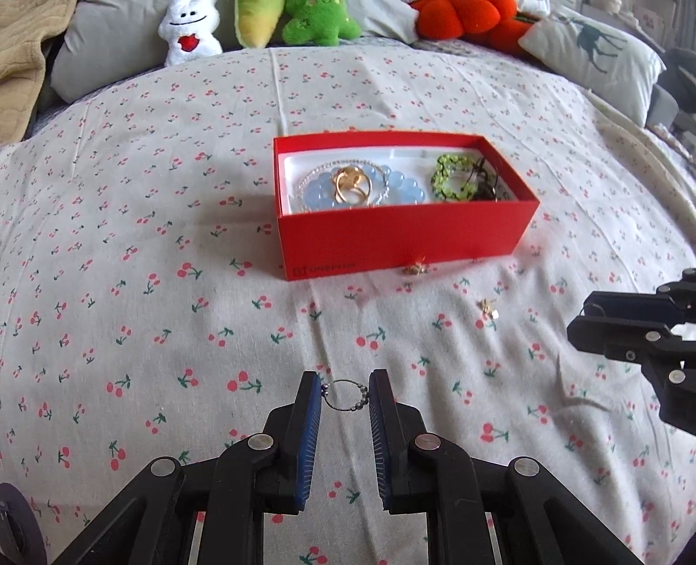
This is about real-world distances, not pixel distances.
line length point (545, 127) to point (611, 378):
42 centimeters
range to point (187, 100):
33 centimeters
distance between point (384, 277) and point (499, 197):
11 centimeters
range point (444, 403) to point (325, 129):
28 centimeters
